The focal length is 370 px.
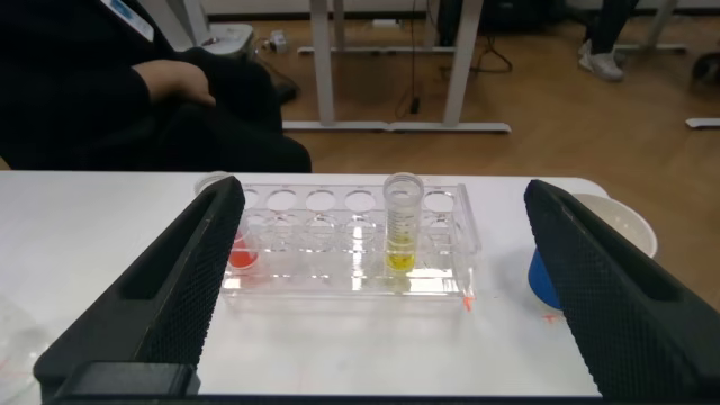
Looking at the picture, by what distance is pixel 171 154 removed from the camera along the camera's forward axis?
67.3cm

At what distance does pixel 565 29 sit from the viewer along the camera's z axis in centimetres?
273.0

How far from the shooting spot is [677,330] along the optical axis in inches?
3.03

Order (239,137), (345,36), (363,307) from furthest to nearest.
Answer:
(345,36) → (239,137) → (363,307)

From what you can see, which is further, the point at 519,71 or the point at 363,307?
the point at 519,71

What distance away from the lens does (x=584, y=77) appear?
2.195 meters

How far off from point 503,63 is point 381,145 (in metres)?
1.211

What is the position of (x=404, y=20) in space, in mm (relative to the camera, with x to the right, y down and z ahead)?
(386, -1508, 2952)

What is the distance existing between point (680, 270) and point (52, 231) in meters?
1.641

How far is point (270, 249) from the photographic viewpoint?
0.330 metres

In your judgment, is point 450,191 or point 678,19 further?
point 678,19

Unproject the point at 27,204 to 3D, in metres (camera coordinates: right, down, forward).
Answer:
(-0.402, -0.003, 0.441)

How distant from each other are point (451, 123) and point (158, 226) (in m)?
1.550

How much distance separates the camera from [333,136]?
1779mm

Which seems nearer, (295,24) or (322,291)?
(322,291)

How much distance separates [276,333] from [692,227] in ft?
5.452

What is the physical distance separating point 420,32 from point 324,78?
152.8 cm

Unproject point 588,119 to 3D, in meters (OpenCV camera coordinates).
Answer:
(1.188, -0.443, 1.853)

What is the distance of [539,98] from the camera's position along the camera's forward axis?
2018mm

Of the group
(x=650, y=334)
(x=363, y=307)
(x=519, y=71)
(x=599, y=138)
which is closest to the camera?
(x=650, y=334)

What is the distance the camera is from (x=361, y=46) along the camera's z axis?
2.588m

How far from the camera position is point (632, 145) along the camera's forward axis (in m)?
1.701

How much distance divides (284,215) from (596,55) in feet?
8.405
